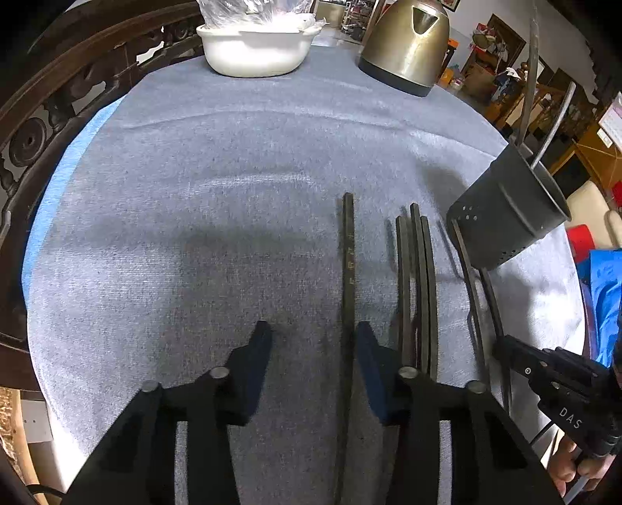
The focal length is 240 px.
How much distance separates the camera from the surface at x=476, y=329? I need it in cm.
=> 15.2
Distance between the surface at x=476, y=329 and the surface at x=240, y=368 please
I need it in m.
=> 0.174
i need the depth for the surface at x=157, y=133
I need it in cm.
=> 17.8
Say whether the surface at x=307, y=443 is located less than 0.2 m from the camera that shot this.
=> Yes.
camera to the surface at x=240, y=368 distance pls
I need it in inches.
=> 3.2
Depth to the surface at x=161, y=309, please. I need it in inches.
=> 4.8
